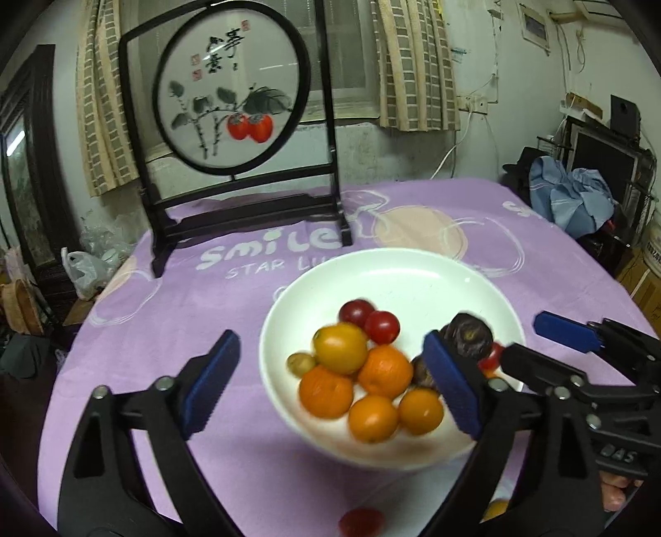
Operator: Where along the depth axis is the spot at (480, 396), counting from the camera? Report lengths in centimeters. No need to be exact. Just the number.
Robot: 6
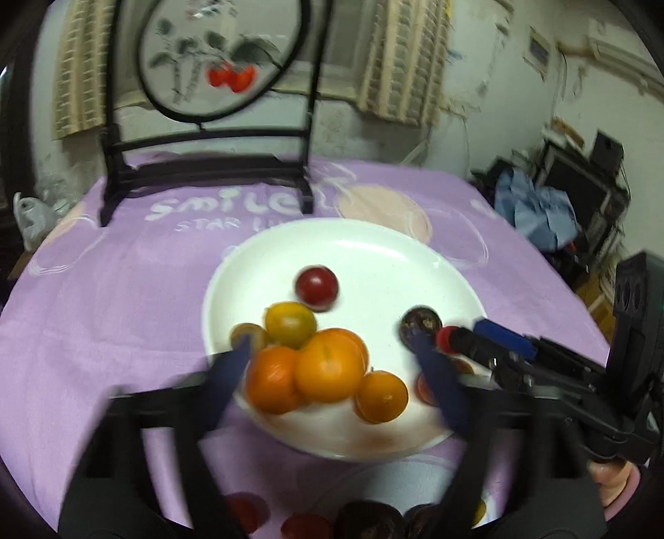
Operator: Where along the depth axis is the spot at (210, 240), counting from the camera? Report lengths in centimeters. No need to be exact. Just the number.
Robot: 28
